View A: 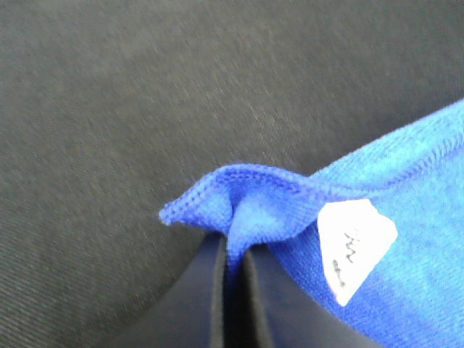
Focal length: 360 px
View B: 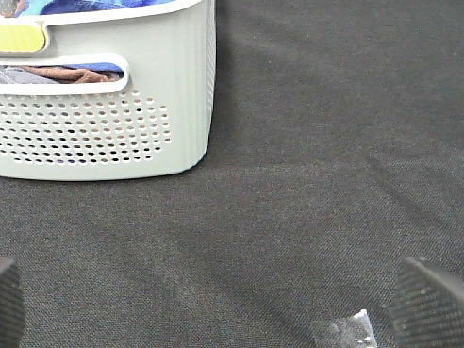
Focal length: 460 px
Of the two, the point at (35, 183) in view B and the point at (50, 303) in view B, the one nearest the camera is the point at (50, 303) in view B.
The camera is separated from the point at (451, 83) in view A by 221 mm.
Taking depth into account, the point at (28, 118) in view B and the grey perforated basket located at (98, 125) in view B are 56 mm apart.
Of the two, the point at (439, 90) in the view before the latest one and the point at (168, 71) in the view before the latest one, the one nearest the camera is the point at (439, 90) in the view before the latest one.
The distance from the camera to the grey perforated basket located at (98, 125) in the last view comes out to 395 mm.
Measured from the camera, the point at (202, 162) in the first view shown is 205 mm away.
